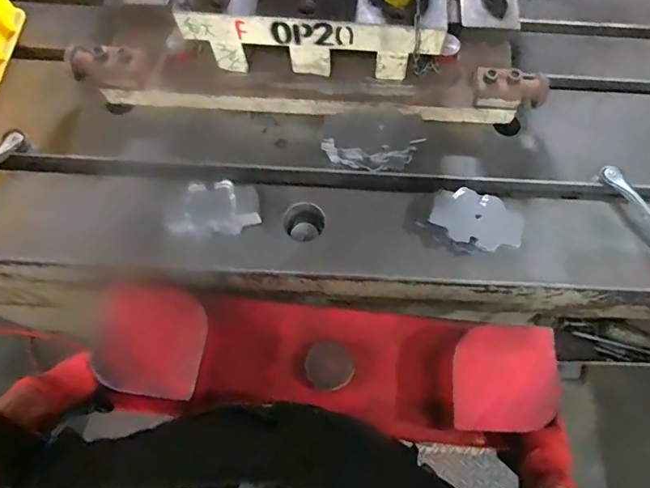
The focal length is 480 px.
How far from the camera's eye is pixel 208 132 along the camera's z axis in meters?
0.68

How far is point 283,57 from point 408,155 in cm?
21.4

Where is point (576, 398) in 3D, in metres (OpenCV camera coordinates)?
(0.846, 0.518, 1.570)

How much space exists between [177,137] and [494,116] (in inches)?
17.35

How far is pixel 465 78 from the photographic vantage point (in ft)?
2.09

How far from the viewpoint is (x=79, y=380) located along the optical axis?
0.56 meters

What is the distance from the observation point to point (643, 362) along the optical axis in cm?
78.7

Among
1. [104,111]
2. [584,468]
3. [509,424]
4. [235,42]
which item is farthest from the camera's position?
[584,468]

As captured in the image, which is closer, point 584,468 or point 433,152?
point 433,152

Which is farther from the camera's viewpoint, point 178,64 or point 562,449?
point 178,64

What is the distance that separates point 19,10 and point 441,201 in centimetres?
69.5

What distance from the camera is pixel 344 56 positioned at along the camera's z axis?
624 mm

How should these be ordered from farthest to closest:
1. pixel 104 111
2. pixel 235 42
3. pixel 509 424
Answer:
pixel 104 111 > pixel 235 42 > pixel 509 424

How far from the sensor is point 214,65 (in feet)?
2.16

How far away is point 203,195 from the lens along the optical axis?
0.60m

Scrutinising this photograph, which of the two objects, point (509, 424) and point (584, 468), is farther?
point (584, 468)

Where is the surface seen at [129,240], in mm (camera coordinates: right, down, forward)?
(-269, -6, 700)

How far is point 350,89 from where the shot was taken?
0.64 m

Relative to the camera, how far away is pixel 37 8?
76.7cm

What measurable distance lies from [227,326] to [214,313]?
0.079 feet

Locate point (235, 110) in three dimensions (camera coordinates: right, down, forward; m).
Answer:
(-0.120, -0.183, 0.660)

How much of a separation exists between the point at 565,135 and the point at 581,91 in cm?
8.5

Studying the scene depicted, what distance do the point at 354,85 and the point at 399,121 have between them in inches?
3.22
